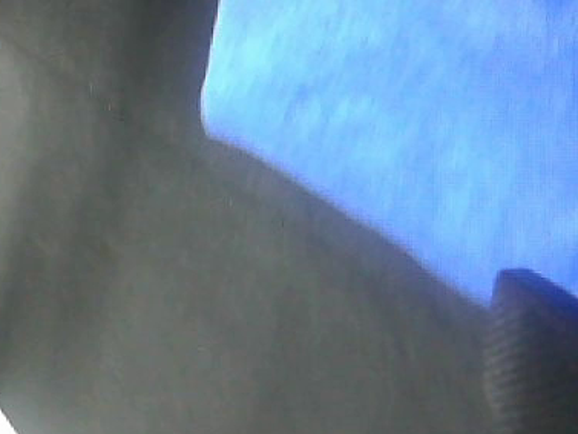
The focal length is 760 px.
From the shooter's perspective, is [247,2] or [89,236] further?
[89,236]

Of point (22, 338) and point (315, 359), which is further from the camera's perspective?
point (22, 338)

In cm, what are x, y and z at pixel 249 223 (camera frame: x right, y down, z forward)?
(-1.8, 0.3, 34.6)

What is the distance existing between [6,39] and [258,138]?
0.292m

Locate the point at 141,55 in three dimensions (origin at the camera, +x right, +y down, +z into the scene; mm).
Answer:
(-76, -83, 386)

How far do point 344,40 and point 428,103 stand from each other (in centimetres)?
3.5

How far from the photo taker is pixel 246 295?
1.166 feet

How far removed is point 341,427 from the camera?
1.079 ft

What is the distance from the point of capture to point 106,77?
0.412m

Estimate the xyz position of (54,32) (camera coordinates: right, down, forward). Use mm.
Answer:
(-142, -111, 446)

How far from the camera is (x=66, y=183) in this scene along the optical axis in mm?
456

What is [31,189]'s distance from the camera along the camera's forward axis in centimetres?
48.8

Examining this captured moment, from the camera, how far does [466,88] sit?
21.8 centimetres

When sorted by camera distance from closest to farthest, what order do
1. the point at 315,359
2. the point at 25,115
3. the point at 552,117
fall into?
1. the point at 552,117
2. the point at 315,359
3. the point at 25,115

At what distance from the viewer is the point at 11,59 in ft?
1.601

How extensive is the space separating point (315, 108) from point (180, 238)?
15.1 cm

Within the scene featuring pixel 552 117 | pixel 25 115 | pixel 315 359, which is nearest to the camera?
pixel 552 117

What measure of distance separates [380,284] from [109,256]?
18.8 cm

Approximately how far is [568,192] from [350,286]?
0.122 m

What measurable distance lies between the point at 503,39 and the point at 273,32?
0.269ft

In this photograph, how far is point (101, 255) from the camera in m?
0.437

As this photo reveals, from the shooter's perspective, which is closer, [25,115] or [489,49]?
[489,49]

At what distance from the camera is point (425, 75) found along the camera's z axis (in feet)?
0.741
